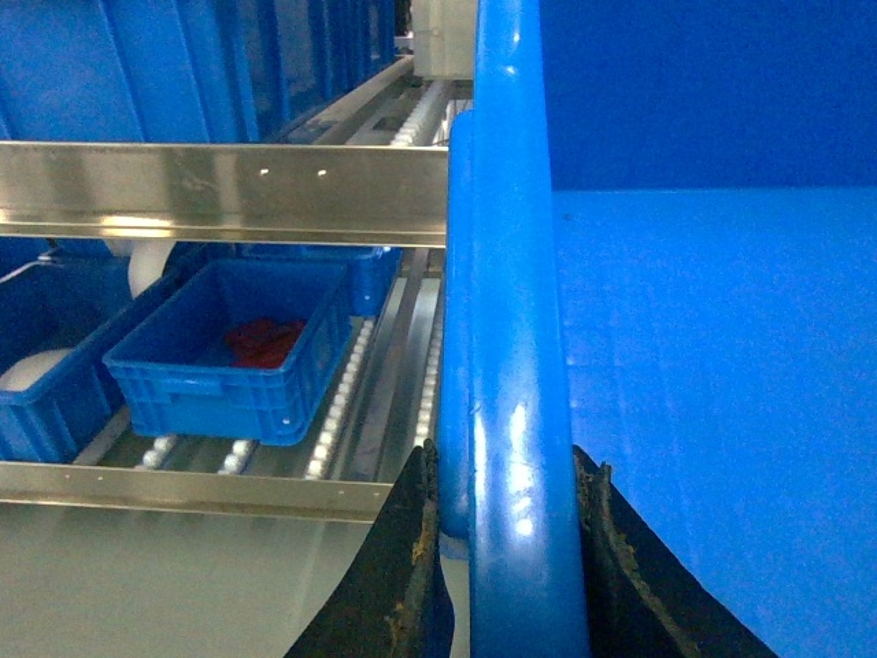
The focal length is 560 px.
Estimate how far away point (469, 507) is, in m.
0.078
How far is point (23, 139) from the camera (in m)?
0.549
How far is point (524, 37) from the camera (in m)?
0.129
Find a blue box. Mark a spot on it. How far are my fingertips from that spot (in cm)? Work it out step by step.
Where the fingertips would meet: pixel (499, 466), depth ≈ 10.0 cm
Blue box: pixel (181, 384), depth ≈ 89.6 cm
Forward = object depth - fingertip depth = 89.6 - 10.0 = 79.6 cm
Right of the fingertips ≈ -44.4 cm
Down from the fingertips ≈ 4.7 cm
Total distance = √(forward² + right² + down²) = √(79.6² + (-44.4)² + 4.7²) = 91.3 cm
